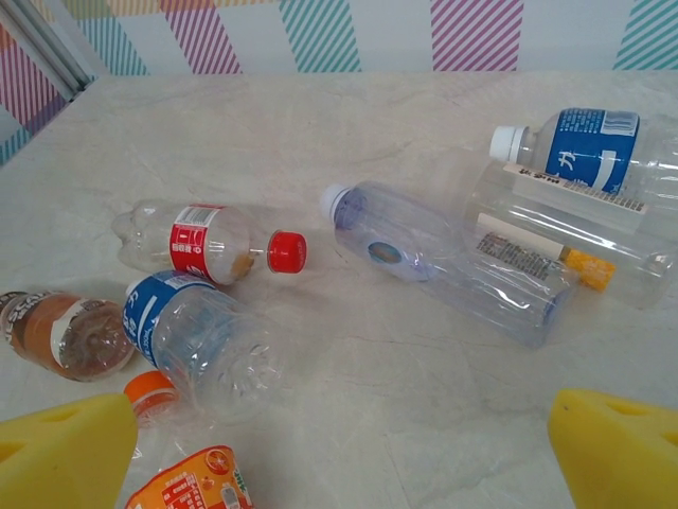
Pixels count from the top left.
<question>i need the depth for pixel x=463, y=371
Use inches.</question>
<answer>Estimated at 10.2 in.</answer>
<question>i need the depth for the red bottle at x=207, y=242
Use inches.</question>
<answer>Estimated at 11.8 in.</answer>
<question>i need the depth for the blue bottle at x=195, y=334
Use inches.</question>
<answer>Estimated at 9.4 in.</answer>
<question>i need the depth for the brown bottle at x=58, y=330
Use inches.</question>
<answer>Estimated at 10.7 in.</answer>
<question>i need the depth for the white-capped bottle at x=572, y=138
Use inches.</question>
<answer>Estimated at 10.7 in.</answer>
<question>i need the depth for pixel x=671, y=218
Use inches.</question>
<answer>Estimated at 9.3 in.</answer>
